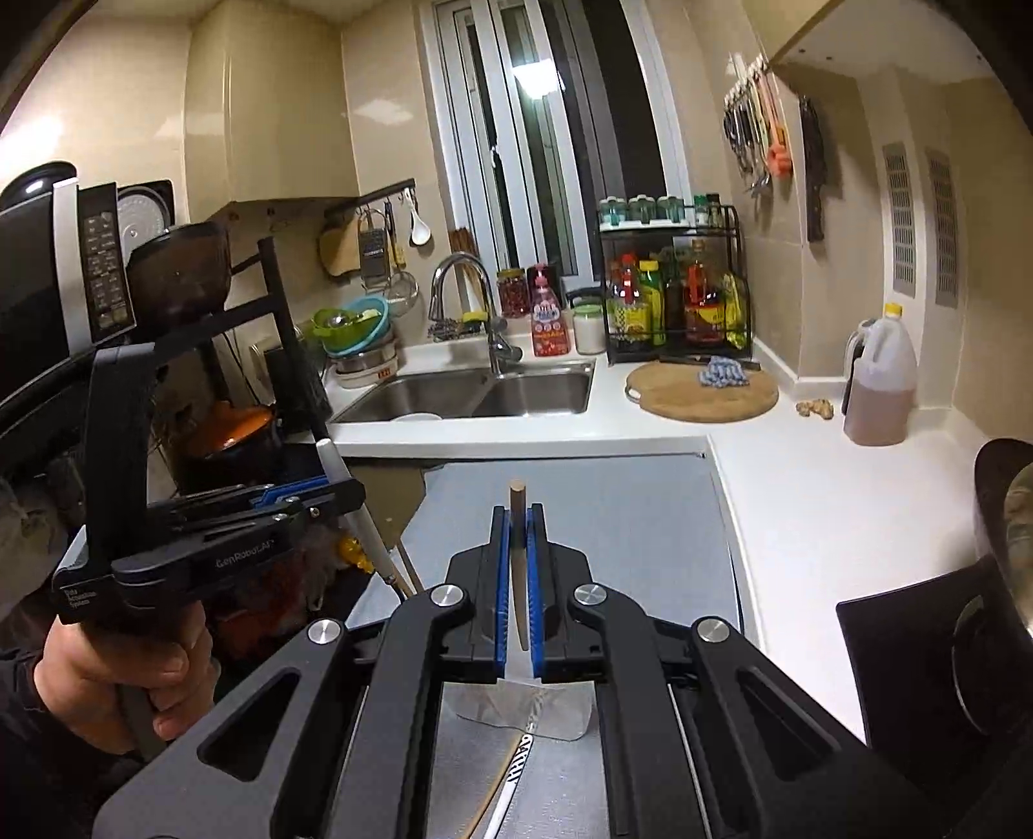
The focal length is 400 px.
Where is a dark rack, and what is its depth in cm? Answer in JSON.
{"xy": [679, 344], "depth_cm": 100.7}
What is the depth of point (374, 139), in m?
1.036
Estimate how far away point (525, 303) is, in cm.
121.1
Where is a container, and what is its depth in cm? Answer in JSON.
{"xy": [589, 336], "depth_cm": 112.3}
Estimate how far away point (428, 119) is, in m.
0.987
